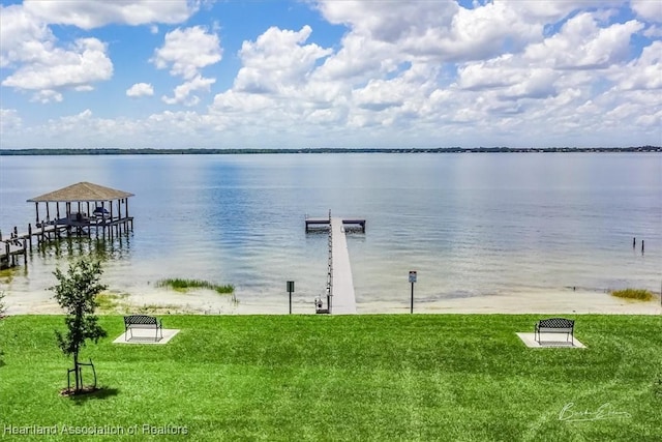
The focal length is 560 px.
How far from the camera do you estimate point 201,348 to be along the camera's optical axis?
13.5m

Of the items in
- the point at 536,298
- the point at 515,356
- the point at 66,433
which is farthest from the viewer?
the point at 536,298

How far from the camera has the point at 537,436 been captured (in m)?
9.21

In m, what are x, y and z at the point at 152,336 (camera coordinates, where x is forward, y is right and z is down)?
(14.33, -4.55, 2.96)

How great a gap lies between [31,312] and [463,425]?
1847 cm

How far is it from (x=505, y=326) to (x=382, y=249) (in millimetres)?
23987

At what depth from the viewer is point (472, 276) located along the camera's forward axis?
1188 inches

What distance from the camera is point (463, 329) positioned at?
14.8 m

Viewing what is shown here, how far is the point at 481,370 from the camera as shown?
12.2 metres

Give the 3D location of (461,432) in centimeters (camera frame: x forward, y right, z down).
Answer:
(930, 217, 349)

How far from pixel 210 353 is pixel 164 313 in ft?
31.5

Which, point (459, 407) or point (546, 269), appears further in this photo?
point (546, 269)

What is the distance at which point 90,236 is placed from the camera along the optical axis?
1847 inches

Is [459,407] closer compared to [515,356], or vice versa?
[459,407]

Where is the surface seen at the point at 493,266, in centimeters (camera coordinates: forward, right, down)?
(3303, 958, 268)

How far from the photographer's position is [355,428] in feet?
31.0

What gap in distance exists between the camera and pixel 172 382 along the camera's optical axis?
444 inches

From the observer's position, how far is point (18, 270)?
1309 inches

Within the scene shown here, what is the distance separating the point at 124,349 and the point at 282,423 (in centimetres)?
563

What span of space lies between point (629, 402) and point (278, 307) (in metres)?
15.0

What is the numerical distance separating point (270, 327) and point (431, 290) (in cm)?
1362

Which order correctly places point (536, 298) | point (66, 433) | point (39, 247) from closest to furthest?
point (66, 433) → point (536, 298) → point (39, 247)

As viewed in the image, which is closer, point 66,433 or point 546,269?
point 66,433
